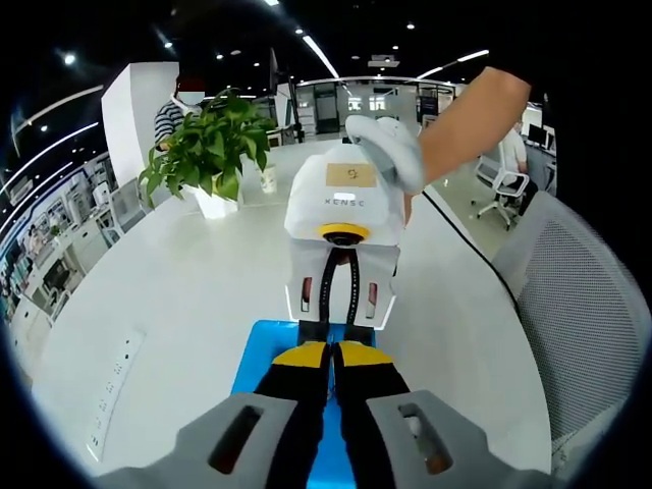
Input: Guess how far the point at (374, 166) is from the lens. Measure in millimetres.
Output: 106 millimetres
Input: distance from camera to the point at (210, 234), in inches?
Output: 18.8 inches
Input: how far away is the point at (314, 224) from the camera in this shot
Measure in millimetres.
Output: 111 millimetres
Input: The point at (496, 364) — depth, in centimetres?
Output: 16.5 centimetres
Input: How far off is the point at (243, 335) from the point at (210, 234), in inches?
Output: 13.0 inches
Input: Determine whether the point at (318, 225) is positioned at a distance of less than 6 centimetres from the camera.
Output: no
